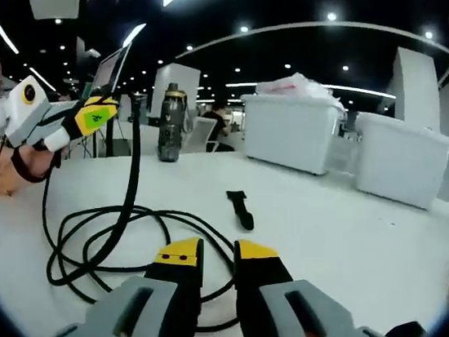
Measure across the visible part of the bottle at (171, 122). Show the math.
True span ≈ 7.2 cm
Edges: (160, 121), (183, 124)
Span in pixels = sqrt((183 - 160)^2 + (124 - 121)^2) = 23 px
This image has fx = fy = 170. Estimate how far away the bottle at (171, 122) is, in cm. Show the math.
Depth = focal length * true span / span in pixels = 170 * 7.2 / 23 = 53.2 cm
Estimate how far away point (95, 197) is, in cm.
22.3
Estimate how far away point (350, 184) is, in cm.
52.1
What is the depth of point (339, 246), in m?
0.172
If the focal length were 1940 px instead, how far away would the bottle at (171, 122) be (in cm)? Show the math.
Depth = focal length * true span / span in pixels = 1940 * 7.2 / 23 = 607.3 cm
